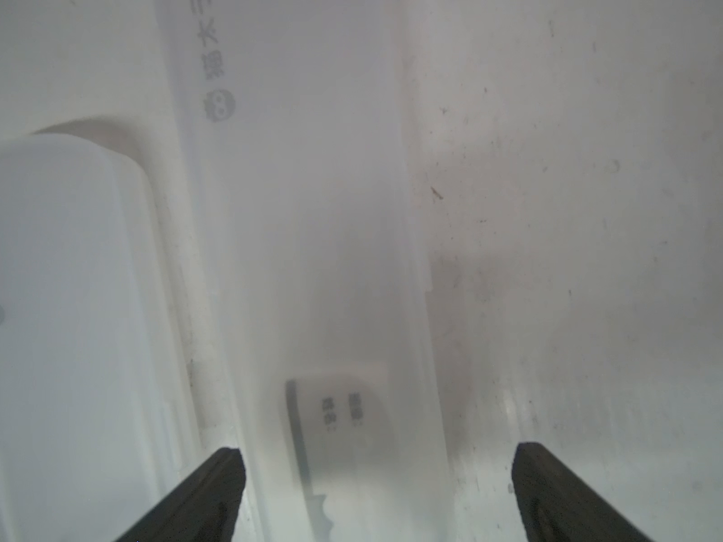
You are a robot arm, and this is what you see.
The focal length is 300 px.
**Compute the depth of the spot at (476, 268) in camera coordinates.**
111 mm

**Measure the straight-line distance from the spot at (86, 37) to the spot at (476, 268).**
168 mm

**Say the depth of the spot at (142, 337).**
117 mm

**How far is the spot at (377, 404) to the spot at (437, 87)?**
109 mm

